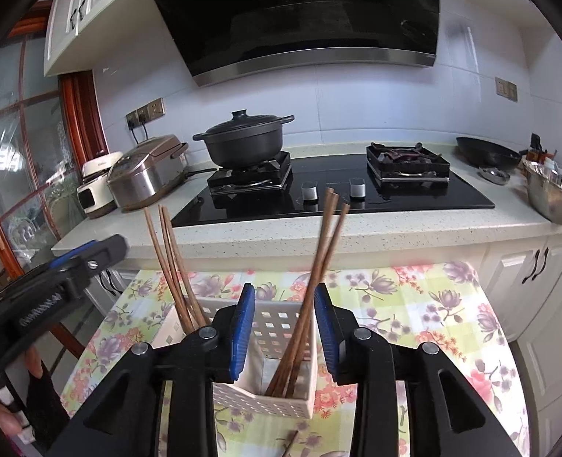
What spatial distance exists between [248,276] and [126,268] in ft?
1.36

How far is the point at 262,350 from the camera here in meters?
0.26

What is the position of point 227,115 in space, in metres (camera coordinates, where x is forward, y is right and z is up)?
(0.851, -0.223, 0.473)

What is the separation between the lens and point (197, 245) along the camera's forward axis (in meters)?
0.43

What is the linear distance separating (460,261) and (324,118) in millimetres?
696

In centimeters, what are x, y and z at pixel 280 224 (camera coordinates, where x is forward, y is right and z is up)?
(43.5, -0.1, 0.7)

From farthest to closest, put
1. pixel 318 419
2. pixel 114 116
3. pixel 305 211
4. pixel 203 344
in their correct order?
pixel 114 116 → pixel 305 211 → pixel 318 419 → pixel 203 344

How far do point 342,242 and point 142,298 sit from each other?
0.46 m

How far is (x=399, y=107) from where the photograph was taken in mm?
721

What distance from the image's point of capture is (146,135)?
929mm

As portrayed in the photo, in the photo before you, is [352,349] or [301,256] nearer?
[352,349]

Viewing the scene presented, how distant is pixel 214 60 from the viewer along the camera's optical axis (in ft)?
2.03

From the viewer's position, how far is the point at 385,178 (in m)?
0.52

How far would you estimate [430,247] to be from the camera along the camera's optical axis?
1.200 feet

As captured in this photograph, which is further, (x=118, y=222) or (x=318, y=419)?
(x=118, y=222)

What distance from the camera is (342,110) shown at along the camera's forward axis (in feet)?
2.55

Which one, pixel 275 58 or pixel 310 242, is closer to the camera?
pixel 310 242

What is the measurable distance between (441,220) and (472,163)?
1.754 ft

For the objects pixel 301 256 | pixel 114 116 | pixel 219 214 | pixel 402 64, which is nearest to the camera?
pixel 301 256

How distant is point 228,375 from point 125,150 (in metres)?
1.34

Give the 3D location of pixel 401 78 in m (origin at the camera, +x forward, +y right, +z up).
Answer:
(0.655, 0.467, 0.592)

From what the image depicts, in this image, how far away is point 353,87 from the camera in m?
0.72

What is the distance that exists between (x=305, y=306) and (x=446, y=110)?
1008mm
